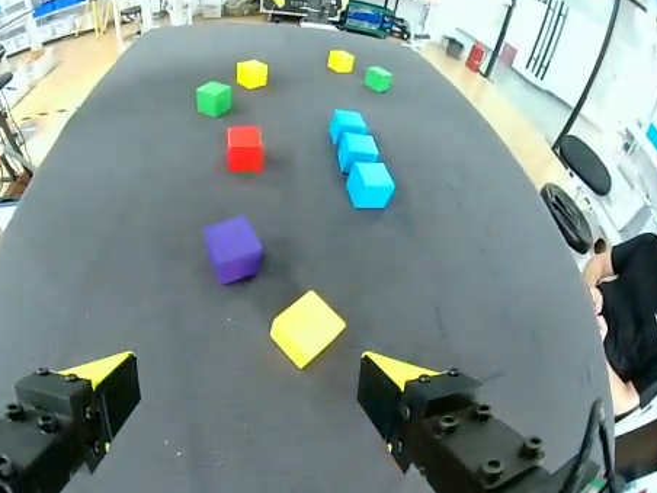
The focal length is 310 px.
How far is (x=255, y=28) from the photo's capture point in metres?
0.545

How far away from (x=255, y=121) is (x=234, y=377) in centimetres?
26.7

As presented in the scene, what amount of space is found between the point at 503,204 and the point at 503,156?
0.139 meters

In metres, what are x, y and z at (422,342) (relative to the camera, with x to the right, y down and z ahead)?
(0.071, 0.068, 0.210)

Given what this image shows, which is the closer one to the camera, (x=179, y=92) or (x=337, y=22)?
(x=179, y=92)

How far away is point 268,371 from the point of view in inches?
6.86

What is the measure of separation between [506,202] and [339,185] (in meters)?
0.232

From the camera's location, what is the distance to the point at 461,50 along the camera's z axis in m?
3.526

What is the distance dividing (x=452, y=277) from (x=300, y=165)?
17.4 cm

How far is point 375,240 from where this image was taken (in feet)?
0.833

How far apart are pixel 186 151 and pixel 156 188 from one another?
0.056m

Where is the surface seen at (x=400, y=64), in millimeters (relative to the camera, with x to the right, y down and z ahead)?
(171, -376, 557)

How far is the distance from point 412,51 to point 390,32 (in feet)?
12.153

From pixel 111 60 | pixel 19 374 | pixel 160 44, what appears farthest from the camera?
pixel 111 60

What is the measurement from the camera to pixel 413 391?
0.220 feet

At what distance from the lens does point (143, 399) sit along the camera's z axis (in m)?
0.142

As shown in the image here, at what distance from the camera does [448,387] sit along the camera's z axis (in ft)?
0.222

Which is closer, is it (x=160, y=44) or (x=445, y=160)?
(x=445, y=160)

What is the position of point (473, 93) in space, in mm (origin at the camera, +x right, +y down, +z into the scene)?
(1665, -1612, 2789)

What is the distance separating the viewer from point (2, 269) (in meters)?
0.146

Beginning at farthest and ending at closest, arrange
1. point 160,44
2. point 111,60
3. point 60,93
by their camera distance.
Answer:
point 111,60
point 60,93
point 160,44

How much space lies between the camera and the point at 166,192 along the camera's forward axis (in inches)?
9.16

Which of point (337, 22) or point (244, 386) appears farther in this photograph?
point (337, 22)
